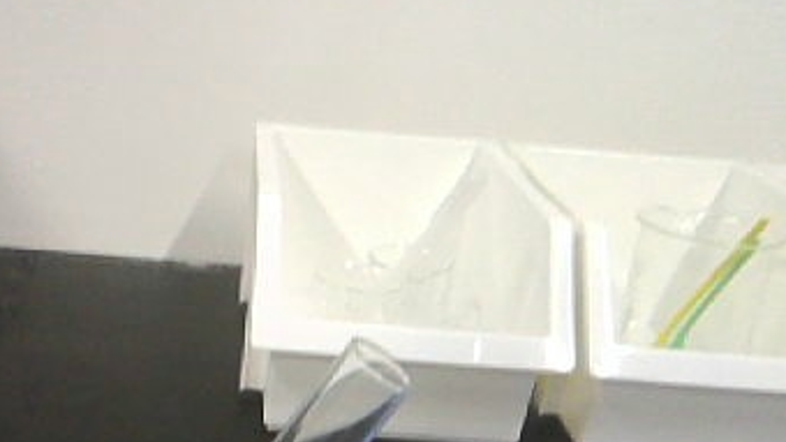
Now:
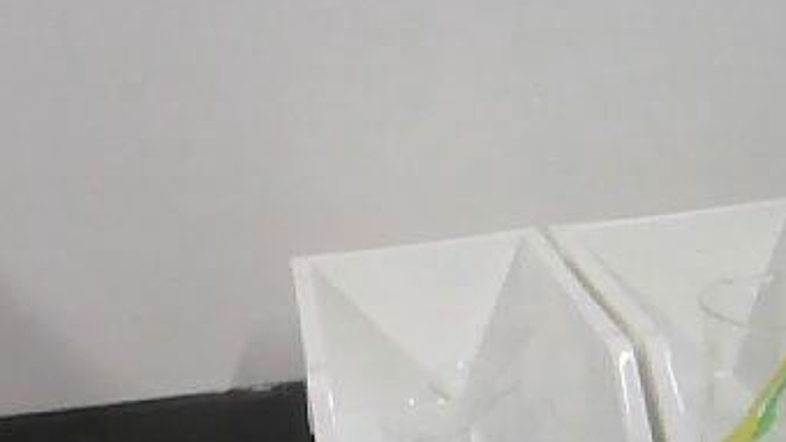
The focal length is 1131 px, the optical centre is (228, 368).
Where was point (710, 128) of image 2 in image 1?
[673, 91]
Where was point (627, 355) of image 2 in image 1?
[565, 233]
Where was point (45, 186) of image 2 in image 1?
[25, 7]
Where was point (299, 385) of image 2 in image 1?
[234, 265]
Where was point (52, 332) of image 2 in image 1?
[0, 160]
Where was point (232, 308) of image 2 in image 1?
[185, 175]
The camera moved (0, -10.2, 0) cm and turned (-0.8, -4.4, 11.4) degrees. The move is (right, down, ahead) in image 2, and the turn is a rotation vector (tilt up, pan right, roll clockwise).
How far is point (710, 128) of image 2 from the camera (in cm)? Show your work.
Same point in image 1: (673, 91)
Lens distortion: small
Without the rotation = (673, 91) rotated by (0.8, 4.4, -11.4) degrees = (710, -29)
Shift in y = -29 - 128 = -157 px
Pixels from centre = -29 - 368 = -397 px
Depth = (focal length · move down - pixels from centre · move ahead) / shift = (1131 · (-10.2) - (-397) · 0) / (-157) = (-11536.2 - 0) / (-157) = -11536.2 / (-157) = 73.5 cm
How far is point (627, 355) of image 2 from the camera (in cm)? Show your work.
Same point in image 1: (565, 233)
Lens distortion: small
Without the rotation = (565, 233) rotated by (0.8, 4.4, -11.4) degrees = (626, 139)
Shift in y = 139 - 355 = -216 px
Pixels from centre = 139 - 368 = -229 px
Depth = (focal length · move down - pixels from centre · move ahead) / shift = (1131 · (-10.2) - (-229) · 0) / (-216) = (-11536.2 - 0) / (-216) = -11536.2 / (-216) = 53.4 cm
